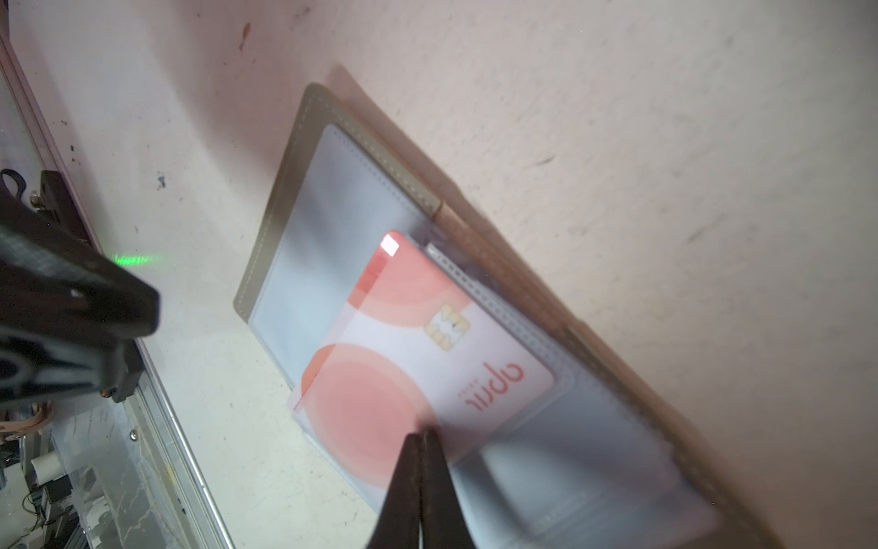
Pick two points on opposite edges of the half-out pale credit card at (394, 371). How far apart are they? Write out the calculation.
Real span ≈ 5.3 cm
Endpoints: (338, 319), (476, 447)
Span in the image = √((476 − 338)² + (447 − 319)²) = 188 px
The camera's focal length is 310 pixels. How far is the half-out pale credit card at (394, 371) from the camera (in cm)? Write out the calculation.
Depth = focal length × real span ÷ span in the image = 310 × 5.3 ÷ 188 = 8.7 cm
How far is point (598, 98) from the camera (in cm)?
6.4
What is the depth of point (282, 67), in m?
0.11
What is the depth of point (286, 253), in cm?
11.8
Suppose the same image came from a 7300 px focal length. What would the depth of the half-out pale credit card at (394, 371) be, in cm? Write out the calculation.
Depth = focal length × real span ÷ span in the image = 7300 × 5.3 ÷ 188 = 205.8 cm
